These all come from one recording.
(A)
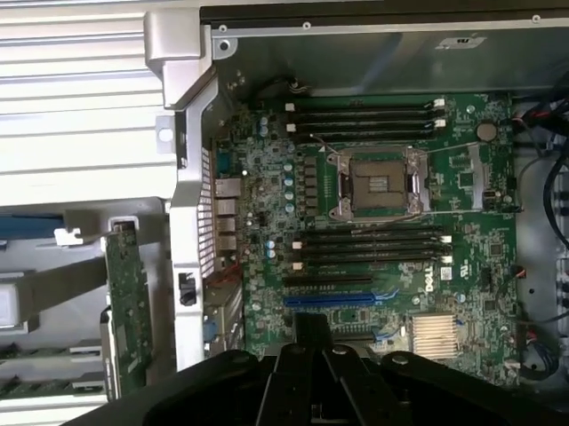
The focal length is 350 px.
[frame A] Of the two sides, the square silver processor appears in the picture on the right.
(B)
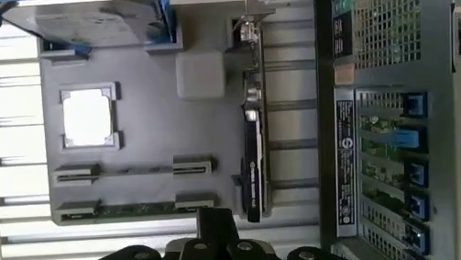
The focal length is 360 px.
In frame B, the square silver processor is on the left.
